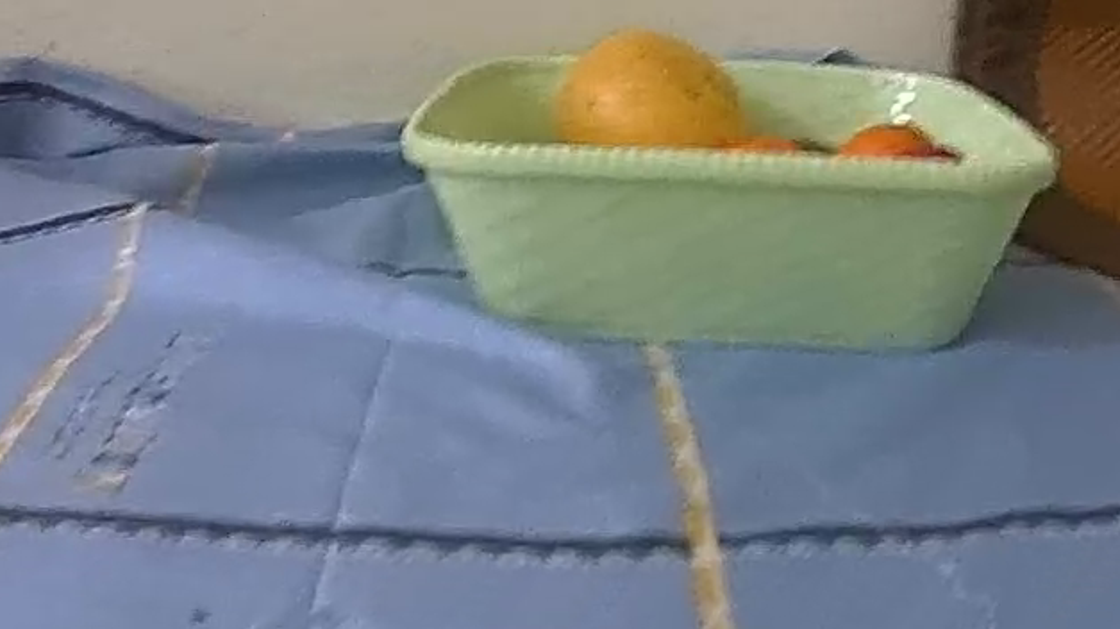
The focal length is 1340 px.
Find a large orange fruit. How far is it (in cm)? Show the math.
Position in the image: (647, 83)
Endpoints: (560, 86), (735, 91)
Span in the image = √((735 − 560)² + (91 − 86)²) = 175 px
True span ≈ 5.7 cm
Depth = focal length × true span ÷ span in the image = 1340 × 5.7 ÷ 175 = 43.6 cm
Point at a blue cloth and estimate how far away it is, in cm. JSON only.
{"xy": [349, 535], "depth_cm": 26.6}
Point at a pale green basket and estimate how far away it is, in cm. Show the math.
Position in the image: (577, 236)
Endpoints: (434, 188), (1022, 214)
Span in the image = √((1022 − 434)² + (214 − 188)²) = 589 px
True span ≈ 15.2 cm
Depth = focal length × true span ÷ span in the image = 1340 × 15.2 ÷ 589 = 34.6 cm
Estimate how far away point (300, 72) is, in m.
0.49
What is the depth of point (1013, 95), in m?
0.50
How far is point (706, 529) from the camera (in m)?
0.27
